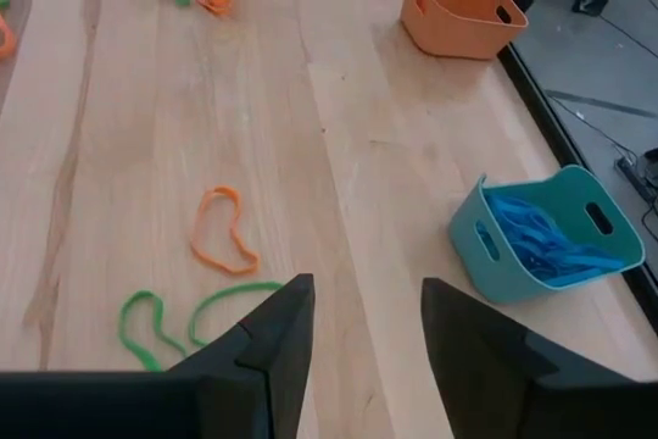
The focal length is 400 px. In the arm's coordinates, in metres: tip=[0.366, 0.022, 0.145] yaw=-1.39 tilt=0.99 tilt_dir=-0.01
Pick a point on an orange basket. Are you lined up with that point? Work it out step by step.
Orange basket: at (457, 28)
Where the gripper would land, going straight down: (278, 395)
Error right in the picture ≈ 0.171 m
Error up in the picture ≈ 0.402 m
Picture right, in the arm's axes = (cos(yaw), sin(yaw)) = (cos(-1.39), sin(-1.39)) = (0.180, -0.984)
Picture up, in the arm's axes = (-sin(yaw), cos(yaw)) = (0.984, 0.180)
Move = error right * picture right + error up * picture up = 0.171 * (0.180, -0.984) + 0.402 * (0.984, 0.180) = (0.426, -0.096) m
New position = tip + move = (0.366, 0.022) + (0.426, -0.096) = (0.792, -0.074) m
Length of the move = sqrt(0.426^2 + (-0.096)^2) = 0.437 m
Lined up (within 0.02 m)? 0.437 >= 0.02, so no
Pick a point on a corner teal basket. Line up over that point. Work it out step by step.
Corner teal basket: at (570, 195)
Where the gripper would land, going straight down: (278, 395)
Error right in the picture ≈ 0.264 m
Error up in the picture ≈ 0.188 m
Picture right, in the arm's axes = (cos(yaw), sin(yaw)) = (cos(-1.39), sin(-1.39)) = (0.180, -0.984)
Picture up, in the arm's axes = (-sin(yaw), cos(yaw)) = (0.984, 0.180)
Move = error right * picture right + error up * picture up = 0.264 * (0.180, -0.984) + 0.188 * (0.984, 0.180) = (0.233, -0.226) m
New position = tip + move = (0.366, 0.022) + (0.233, -0.226) = (0.599, -0.204) m
Length of the move = sqrt(0.233^2 + (-0.226)^2) = 0.325 m
Already lined up (within 0.02 m)? 0.325 >= 0.02, so no
